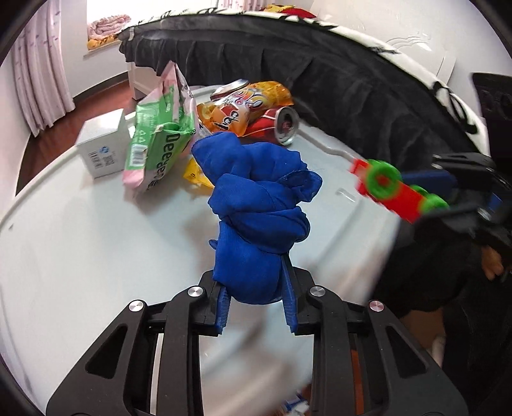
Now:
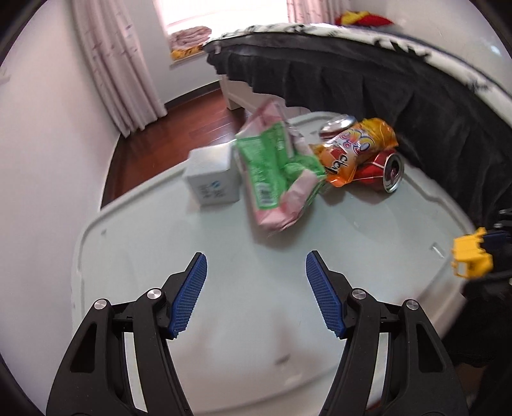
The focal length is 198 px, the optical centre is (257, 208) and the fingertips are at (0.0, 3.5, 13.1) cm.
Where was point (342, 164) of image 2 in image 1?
[233, 119]
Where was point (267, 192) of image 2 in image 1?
[141, 153]
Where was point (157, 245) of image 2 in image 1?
[55, 227]
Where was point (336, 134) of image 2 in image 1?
[228, 94]
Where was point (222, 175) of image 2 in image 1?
[110, 139]
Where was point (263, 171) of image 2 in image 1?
[145, 133]
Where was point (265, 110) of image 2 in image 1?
[167, 76]
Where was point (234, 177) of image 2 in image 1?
[125, 144]
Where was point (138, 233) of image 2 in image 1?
[39, 218]
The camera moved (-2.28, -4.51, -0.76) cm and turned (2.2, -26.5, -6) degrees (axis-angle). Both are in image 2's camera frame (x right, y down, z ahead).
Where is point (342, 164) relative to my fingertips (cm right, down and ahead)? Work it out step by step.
In image 1: (233, 119)
Lens distortion: too large to triangulate
Estimated depth: about 23.2 cm
Right of the camera: about 10.9 cm
Down from the camera: about -5.7 cm
Offset = (right, down, depth) - fingertips = (10.9, -5.7, 23.2) - (0.0, 3.5, 13.1) = (10.9, -9.2, 10.1) cm
Between the fingers? no
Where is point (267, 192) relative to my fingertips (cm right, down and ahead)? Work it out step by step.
In image 1: (141, 153)
Lens distortion: too large to triangulate
Estimated depth: about 23.2 cm
Right of the camera = (x - centre x) * depth / focal length = (267 - 257) * 23.2 / 198 = 1.2 cm
Down from the camera = (y - centre y) * depth / focal length = (192 - 208) * 23.2 / 198 = -1.9 cm
Offset = (right, down, depth) - fingertips = (1.2, -1.9, 23.2) - (0.0, 3.5, 13.1) = (1.2, -5.4, 10.1) cm
Between the fingers? no
